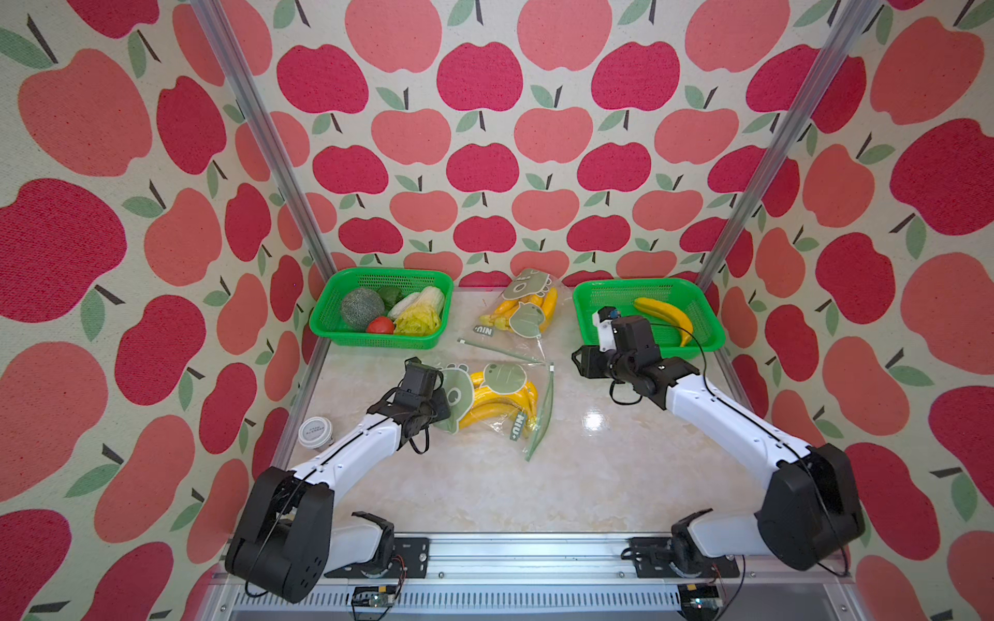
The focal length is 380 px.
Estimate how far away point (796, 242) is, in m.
0.865
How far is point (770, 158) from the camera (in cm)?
90.8
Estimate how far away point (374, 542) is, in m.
0.633
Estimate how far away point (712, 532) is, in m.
0.605
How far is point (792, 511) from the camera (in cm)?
41.9
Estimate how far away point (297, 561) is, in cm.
41.4
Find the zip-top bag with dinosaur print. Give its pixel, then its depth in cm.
(497, 396), 88.5 cm
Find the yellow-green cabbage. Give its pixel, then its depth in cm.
(418, 313), 102.9 cm
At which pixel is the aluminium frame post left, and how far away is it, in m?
(287, 169), 0.942 m
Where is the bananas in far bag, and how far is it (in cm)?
(500, 318), 108.9 cm
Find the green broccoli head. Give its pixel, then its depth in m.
(360, 306), 1.048 m
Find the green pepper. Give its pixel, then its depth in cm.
(390, 295), 115.0 cm
